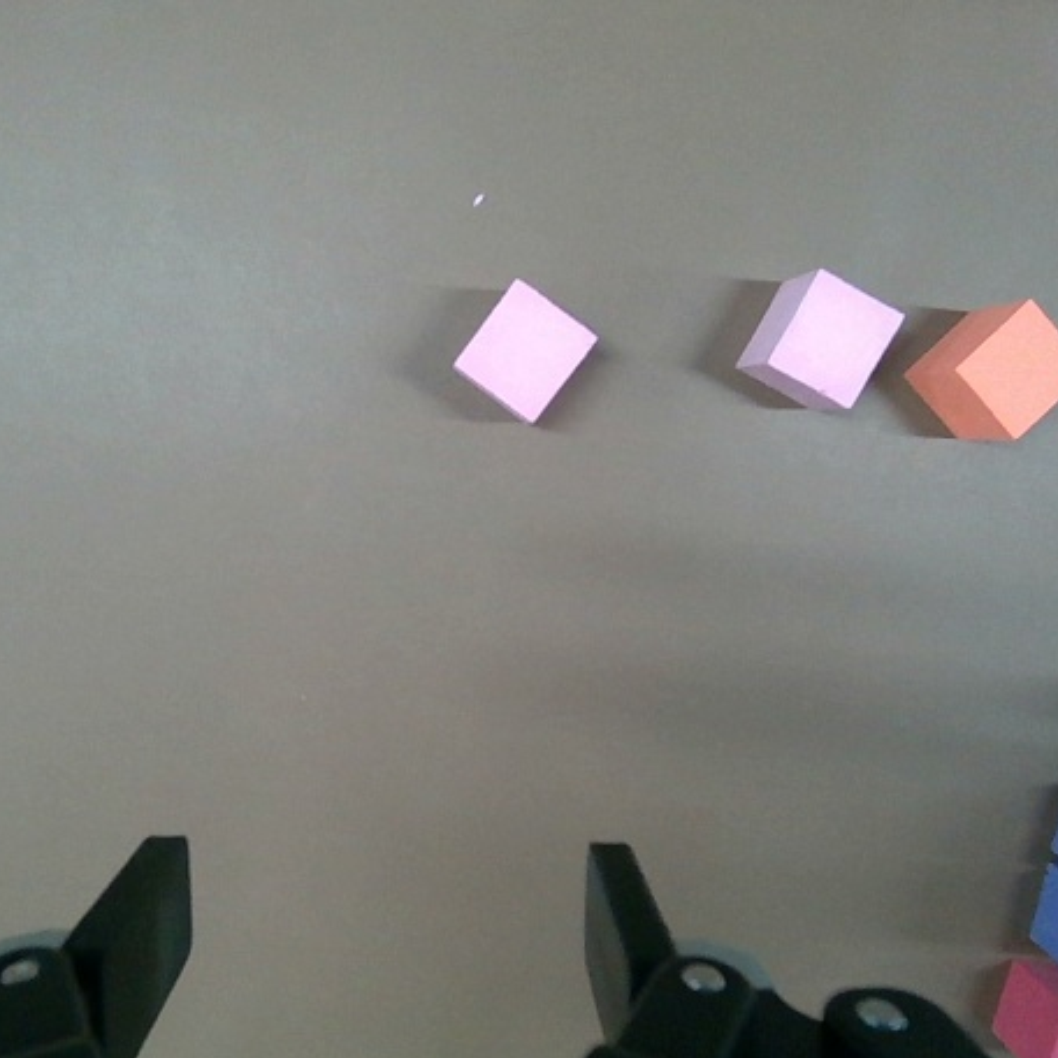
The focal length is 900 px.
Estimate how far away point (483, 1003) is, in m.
0.67
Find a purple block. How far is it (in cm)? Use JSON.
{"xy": [815, 349], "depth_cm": 53.6}
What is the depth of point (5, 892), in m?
0.65
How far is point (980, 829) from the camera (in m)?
0.65
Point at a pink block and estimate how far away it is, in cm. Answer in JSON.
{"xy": [525, 349], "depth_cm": 53.3}
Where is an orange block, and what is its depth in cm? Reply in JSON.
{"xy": [1005, 365], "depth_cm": 53.8}
